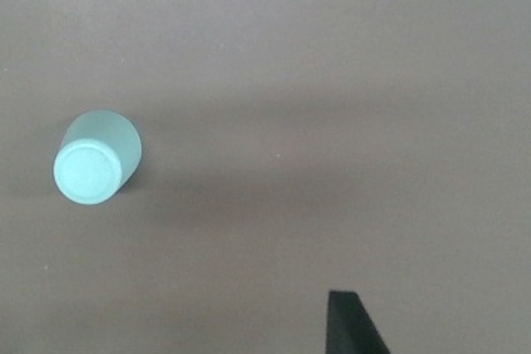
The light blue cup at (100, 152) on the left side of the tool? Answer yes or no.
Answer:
Yes
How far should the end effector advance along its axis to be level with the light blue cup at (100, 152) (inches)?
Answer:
The light blue cup at (100, 152): 12.1 inches.
